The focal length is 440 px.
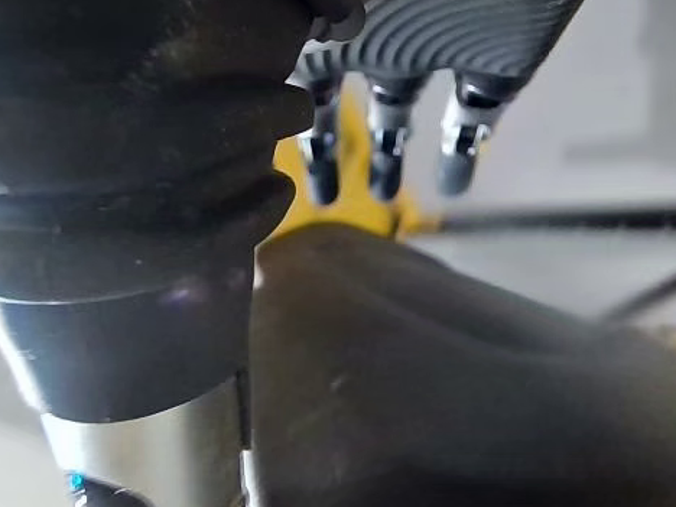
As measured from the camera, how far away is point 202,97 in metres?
0.056

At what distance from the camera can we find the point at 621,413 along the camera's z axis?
0.433 feet

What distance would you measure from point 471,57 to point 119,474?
0.114m

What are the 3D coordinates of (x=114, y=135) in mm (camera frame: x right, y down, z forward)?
(-26, -14, 50)

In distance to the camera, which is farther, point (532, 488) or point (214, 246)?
point (532, 488)

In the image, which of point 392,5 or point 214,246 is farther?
point 392,5

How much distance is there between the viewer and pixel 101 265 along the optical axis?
55 mm

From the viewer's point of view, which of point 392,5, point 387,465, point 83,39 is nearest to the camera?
point 83,39

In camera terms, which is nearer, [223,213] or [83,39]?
[83,39]

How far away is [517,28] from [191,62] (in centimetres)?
7.0

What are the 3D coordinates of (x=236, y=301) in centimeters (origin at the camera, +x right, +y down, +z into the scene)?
(-1.7, 0.8, 7.4)

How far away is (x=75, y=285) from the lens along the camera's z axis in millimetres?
54

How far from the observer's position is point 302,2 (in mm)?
69

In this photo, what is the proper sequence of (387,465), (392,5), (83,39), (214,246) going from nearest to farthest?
(83,39) < (214,246) < (392,5) < (387,465)

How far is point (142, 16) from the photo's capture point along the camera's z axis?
4.6 cm

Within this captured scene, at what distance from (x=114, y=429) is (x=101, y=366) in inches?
0.52

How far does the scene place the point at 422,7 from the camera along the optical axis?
0.087 metres

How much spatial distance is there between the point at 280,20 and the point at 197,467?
78 millimetres

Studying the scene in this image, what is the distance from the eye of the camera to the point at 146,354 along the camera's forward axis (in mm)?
68

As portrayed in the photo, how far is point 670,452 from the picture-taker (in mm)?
119

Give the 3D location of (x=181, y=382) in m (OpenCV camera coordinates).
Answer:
(-0.026, 0.021, 0.073)

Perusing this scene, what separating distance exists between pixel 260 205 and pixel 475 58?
7.0 centimetres
